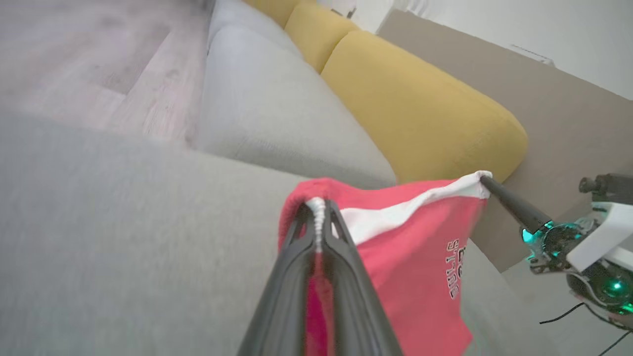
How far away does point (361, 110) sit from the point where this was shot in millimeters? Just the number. 1097
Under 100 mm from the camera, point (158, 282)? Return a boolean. False
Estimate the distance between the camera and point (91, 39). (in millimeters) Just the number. 1070
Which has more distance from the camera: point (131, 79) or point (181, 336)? point (131, 79)
